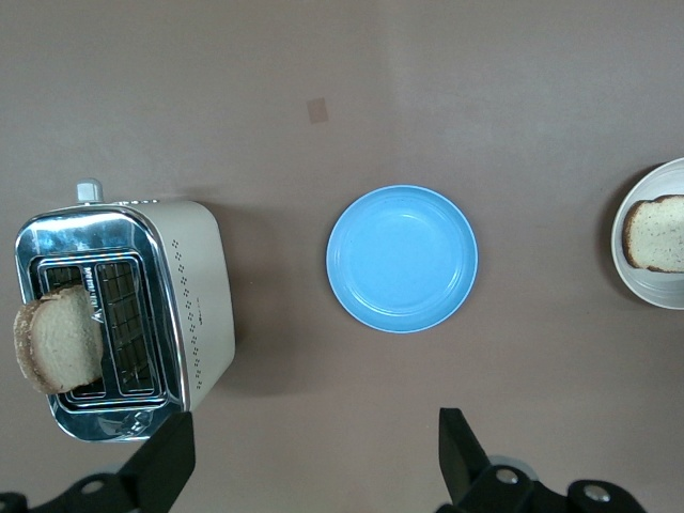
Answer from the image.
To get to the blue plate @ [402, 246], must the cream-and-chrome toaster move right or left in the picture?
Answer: right
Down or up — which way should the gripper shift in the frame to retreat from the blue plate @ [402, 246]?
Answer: down
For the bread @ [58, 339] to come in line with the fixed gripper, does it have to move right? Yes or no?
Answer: yes
